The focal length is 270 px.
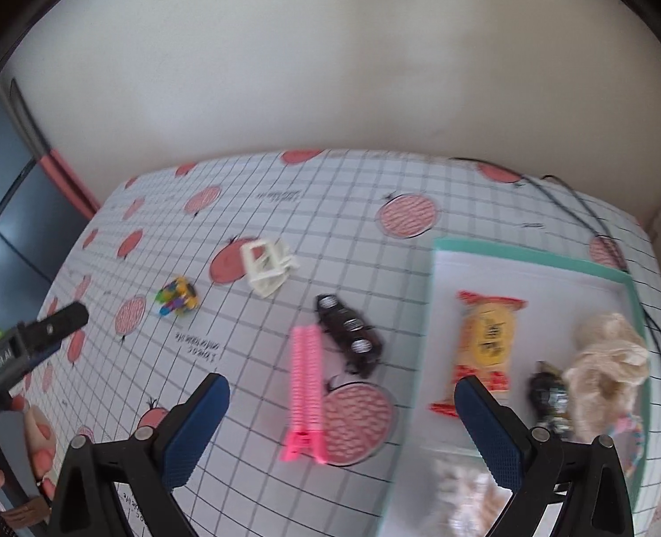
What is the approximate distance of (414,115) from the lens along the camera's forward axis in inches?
14.16

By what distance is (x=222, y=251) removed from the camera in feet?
1.040

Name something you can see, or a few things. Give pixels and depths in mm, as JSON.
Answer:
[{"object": "plain cream wall", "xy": [335, 72], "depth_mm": 342}]

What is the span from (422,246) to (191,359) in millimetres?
257

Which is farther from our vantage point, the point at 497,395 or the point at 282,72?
the point at 282,72

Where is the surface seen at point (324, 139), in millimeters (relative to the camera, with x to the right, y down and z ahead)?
(-13, -236, 457)

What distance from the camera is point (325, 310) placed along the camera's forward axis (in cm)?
20.4

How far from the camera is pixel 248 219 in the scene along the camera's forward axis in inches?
13.41

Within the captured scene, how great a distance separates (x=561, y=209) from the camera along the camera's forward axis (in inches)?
9.53

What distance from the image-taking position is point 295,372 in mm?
188

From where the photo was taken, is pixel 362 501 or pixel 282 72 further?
pixel 282 72

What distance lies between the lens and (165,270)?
1.082 feet

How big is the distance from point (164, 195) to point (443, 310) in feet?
1.777

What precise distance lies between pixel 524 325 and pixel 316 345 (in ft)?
0.573

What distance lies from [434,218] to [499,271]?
0.091m

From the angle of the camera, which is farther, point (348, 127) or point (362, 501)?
point (348, 127)

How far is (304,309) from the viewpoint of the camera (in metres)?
0.244

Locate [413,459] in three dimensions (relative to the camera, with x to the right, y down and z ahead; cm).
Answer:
(5.8, 13.2, 14.9)
